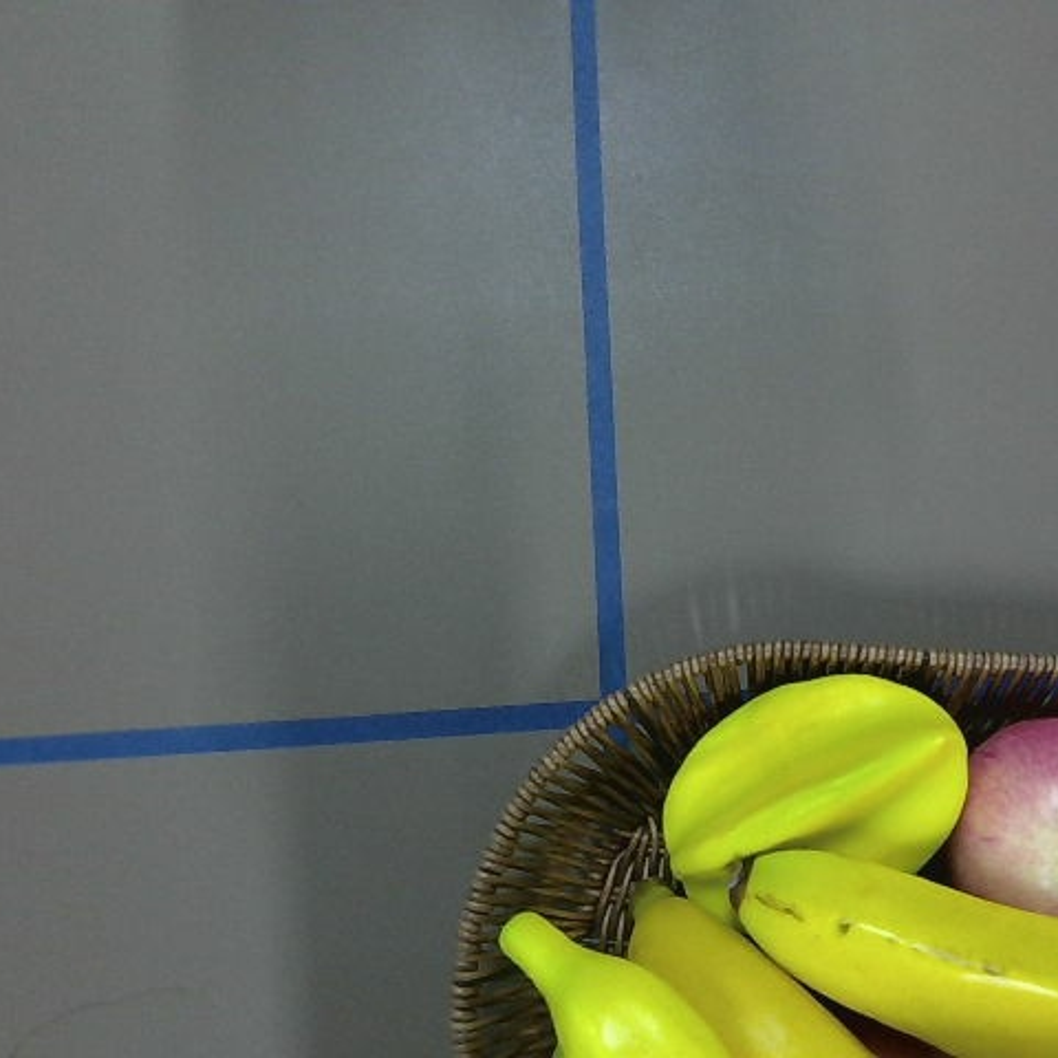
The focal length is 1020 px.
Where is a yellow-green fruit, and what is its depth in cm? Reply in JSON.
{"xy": [814, 772], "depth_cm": 31.3}
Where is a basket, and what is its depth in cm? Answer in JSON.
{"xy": [556, 821], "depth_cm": 34.9}
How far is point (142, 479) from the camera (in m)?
0.39
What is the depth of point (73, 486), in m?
0.39
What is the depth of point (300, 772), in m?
0.38
